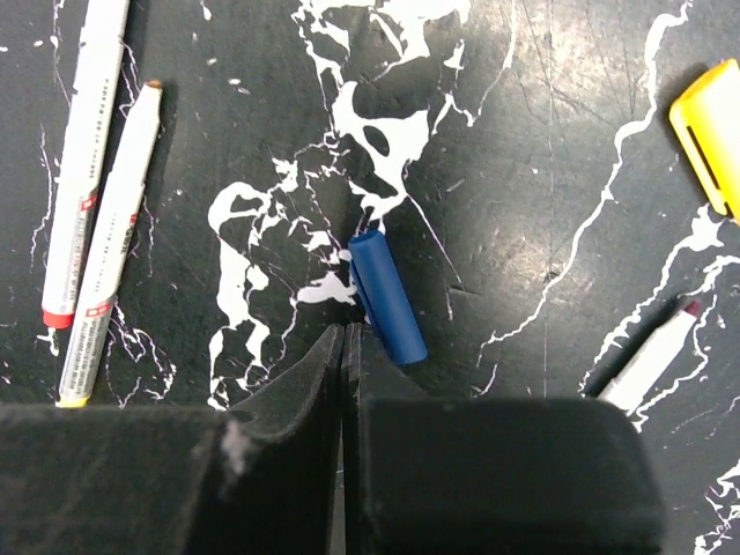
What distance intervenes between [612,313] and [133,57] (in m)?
0.158

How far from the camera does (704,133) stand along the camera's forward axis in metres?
0.107

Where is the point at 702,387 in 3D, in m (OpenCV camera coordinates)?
(0.105, 0.033, 0.142)

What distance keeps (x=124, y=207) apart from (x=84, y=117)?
0.087 ft

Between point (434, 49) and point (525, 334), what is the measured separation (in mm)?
87

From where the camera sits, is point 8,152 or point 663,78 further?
point 8,152

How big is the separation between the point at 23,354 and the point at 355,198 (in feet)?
0.493

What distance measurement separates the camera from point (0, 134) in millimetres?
142

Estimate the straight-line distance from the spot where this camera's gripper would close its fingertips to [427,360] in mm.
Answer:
29

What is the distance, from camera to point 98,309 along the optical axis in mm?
153

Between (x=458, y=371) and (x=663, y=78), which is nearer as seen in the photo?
(x=663, y=78)

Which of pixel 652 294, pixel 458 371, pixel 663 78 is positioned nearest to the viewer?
pixel 663 78

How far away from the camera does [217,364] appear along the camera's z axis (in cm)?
16.6

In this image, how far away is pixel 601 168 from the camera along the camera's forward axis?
0.121 meters

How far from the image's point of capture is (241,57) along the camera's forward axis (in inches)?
4.84

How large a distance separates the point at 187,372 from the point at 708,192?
174 millimetres

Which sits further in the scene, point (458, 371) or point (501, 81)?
point (458, 371)

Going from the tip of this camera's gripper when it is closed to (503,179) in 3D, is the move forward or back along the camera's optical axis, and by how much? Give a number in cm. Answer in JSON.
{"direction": "back", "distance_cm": 2.4}

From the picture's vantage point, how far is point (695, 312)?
12.7 cm

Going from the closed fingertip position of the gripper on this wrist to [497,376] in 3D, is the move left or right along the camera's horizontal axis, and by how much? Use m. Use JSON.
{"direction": "right", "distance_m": 0.050}

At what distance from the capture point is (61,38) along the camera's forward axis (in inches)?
5.04

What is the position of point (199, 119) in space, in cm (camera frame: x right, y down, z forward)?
(-5.0, -4.7, 13.1)

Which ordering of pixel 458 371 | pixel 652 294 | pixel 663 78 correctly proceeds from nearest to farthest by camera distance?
pixel 663 78 → pixel 652 294 → pixel 458 371

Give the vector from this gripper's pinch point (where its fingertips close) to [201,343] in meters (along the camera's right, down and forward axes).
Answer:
(-0.053, 0.006, 0.014)

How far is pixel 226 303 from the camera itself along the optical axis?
0.509ft

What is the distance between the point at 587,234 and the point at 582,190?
0.013 metres

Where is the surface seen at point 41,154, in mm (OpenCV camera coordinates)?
(-105, -41, 143)
